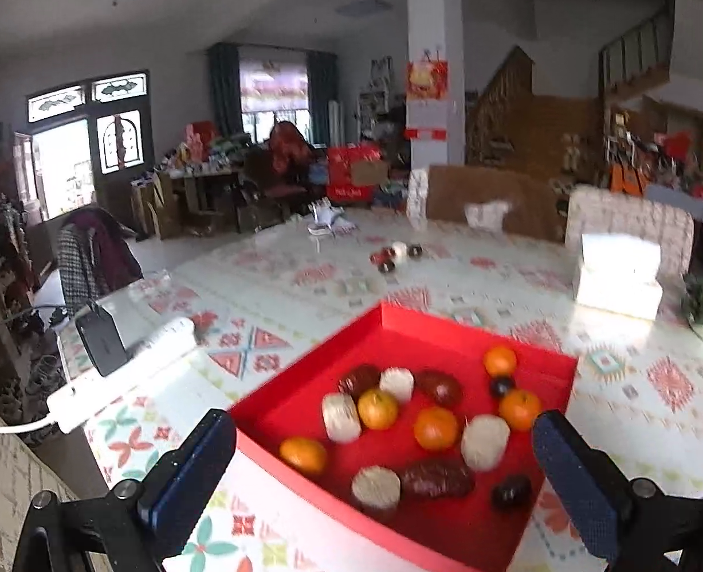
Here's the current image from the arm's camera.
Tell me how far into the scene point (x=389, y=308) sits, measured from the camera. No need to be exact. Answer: Roughly 41 cm
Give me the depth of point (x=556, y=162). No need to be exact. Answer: Roughly 302 cm
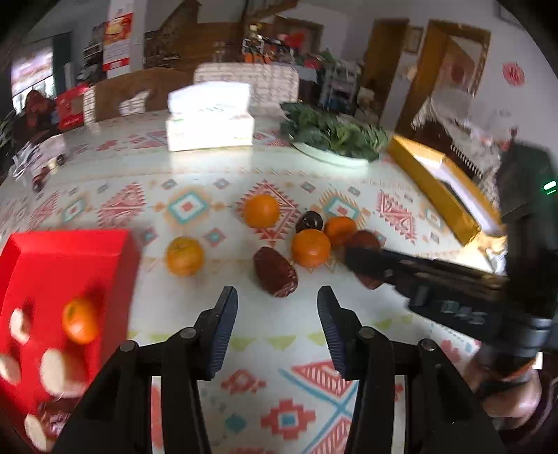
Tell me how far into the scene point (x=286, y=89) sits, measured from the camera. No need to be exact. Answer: Roughly 70 cm
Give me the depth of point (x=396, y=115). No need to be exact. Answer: Roughly 221 cm
